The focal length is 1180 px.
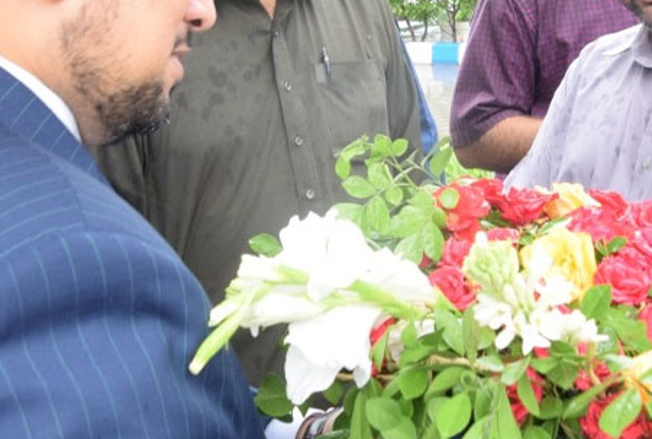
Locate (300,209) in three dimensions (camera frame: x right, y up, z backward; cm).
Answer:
(-7, 3, -318)

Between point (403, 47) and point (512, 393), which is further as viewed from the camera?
point (403, 47)

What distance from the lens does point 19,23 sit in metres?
1.52

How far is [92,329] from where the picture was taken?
51.8 inches

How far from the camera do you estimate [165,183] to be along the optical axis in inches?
123

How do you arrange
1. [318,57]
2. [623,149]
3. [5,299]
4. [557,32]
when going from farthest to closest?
[557,32]
[318,57]
[623,149]
[5,299]

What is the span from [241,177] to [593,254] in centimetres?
164

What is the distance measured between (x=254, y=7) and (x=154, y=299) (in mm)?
2022

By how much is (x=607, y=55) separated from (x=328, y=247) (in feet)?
5.71

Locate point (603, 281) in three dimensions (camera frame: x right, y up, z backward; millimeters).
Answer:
(372, -83, -1566)

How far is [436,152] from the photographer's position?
203 cm

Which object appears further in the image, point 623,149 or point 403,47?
point 403,47

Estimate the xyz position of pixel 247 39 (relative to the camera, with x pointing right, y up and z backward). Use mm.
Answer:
(-217, 497, -3248)

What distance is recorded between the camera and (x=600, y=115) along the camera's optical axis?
292cm

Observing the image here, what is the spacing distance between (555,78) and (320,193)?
1261 millimetres

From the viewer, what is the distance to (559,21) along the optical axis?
3.99 metres

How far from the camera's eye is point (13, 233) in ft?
4.31

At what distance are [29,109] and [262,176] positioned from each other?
167cm

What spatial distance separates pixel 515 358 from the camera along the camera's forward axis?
151 cm

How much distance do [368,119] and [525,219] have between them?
153cm

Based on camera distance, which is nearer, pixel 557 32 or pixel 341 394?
pixel 341 394

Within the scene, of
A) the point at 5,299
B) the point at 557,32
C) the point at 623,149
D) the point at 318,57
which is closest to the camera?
the point at 5,299

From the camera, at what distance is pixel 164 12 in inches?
62.7
